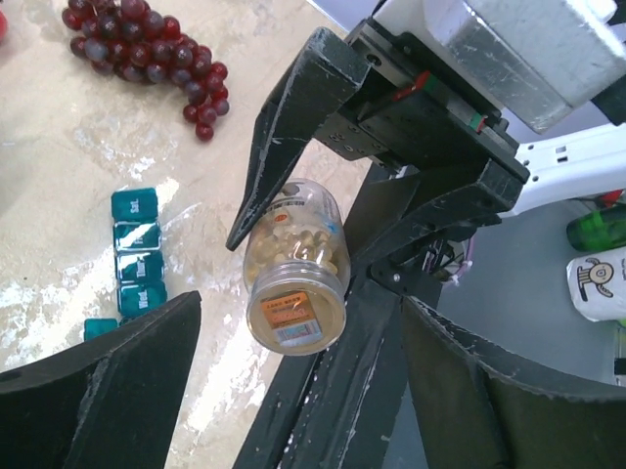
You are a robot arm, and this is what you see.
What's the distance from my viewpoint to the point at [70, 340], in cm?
I'd say 31.9 centimeters.
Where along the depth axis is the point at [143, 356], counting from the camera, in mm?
The point at [143, 356] sits about 95 millimeters away.
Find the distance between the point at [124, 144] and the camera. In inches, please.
15.1 inches, roughly.
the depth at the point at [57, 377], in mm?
That's 68 millimeters.
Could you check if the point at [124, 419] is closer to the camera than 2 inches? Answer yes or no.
No
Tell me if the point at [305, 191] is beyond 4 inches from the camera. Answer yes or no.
Yes
